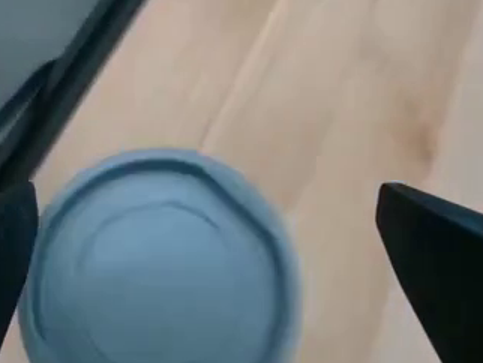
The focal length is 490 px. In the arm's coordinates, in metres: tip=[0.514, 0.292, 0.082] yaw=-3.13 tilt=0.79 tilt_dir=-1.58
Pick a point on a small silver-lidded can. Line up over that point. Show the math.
Small silver-lidded can: pixel (159, 272)
Where the gripper would land: (214, 207)
Error right in the image ≈ -0.013 m
Error up in the image ≈ -0.015 m
Image right, in the arm's axes = (cos(yaw), sin(yaw)) = (cos(-3.13), sin(-3.13)) = (-1.000, -0.012)
Image up, in the arm's axes = (-sin(yaw), cos(yaw)) = (0.012, -1.000)
Move = error right × image right + error up × image up = -0.013 × (-1.000, -0.012) + (-0.015) × (0.012, -1.000) = (0.013, 0.015) m
New position = tip + move = (0.514, 0.292) + (0.013, 0.015) = (0.527, 0.307) m
Distance to move = √(0.013² + 0.015²) = 0.01985 m
Already lined up (within 0.02 m)? 0.01985 < 0.02, so yes
